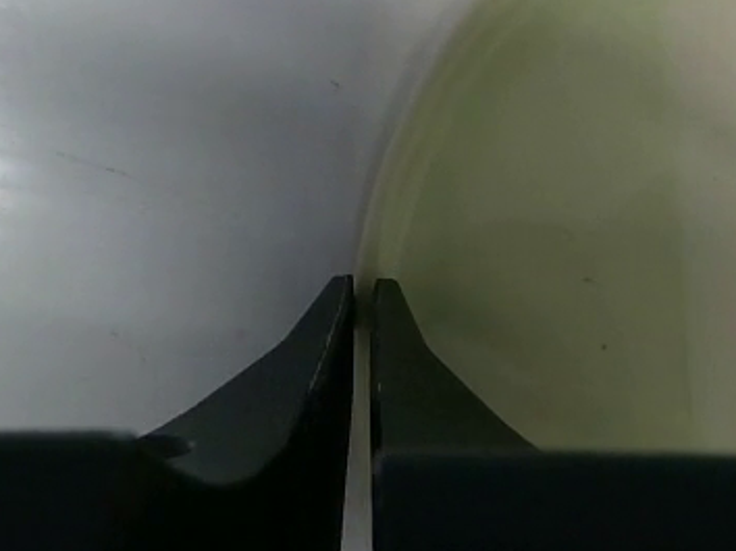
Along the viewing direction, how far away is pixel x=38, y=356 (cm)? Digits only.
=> 14.2
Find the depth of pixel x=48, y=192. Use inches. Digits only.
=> 5.2
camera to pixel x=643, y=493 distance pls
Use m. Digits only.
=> 0.034
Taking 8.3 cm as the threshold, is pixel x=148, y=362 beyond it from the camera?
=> yes
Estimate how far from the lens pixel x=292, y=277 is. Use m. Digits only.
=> 0.150
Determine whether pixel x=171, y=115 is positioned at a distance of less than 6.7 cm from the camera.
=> no
